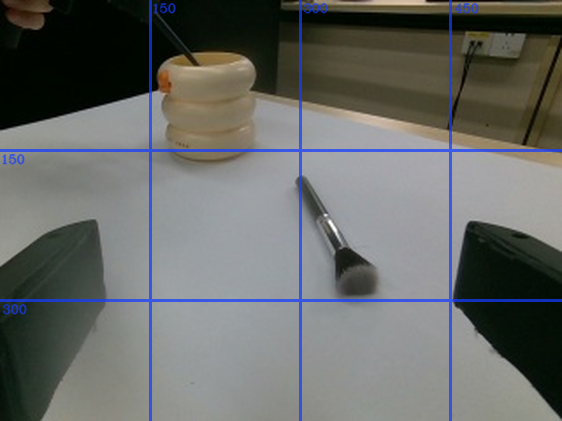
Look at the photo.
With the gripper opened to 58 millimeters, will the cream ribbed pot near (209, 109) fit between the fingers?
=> nope
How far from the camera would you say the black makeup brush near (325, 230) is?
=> 281 millimeters
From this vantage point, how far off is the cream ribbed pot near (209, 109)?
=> 381 millimeters
